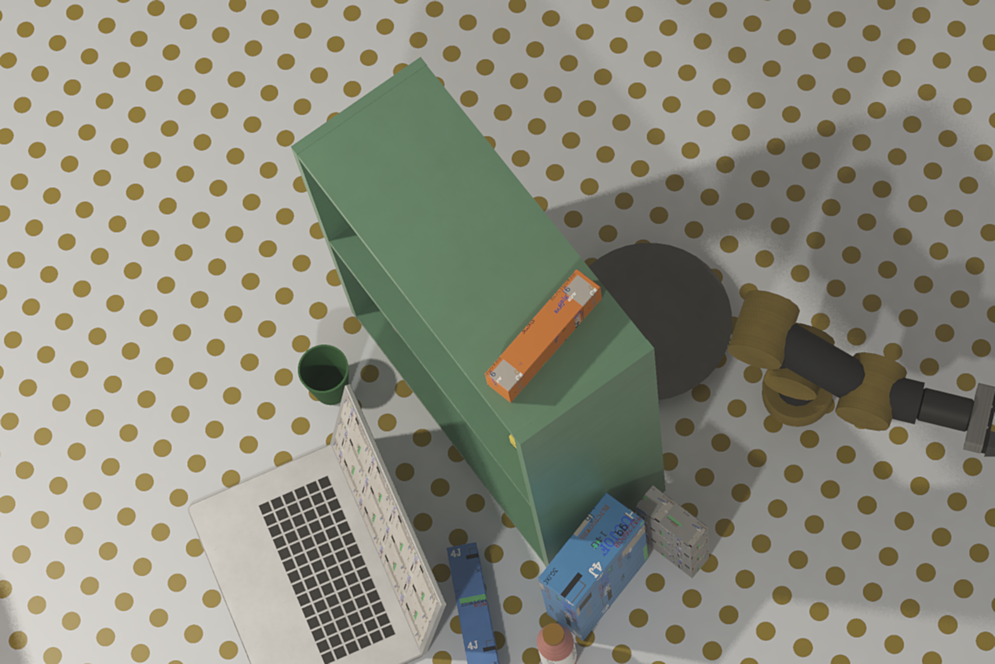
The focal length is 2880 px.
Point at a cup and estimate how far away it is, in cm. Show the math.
Pixel: (324, 373)
Edges: (323, 344), (323, 403)
Apparent size = 403 − 344 = 59 px
Physical size ≈ 8.7 cm
Depth = focal length × physical size ÷ apparent size = 2880 × 8.7 ÷ 59 = 424.7 cm
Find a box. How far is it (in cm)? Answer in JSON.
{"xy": [594, 566], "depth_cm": 398.5}
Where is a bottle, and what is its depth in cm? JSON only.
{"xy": [556, 644], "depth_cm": 402.4}
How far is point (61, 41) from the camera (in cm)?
455.1
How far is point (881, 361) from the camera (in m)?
4.04
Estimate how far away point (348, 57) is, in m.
4.50
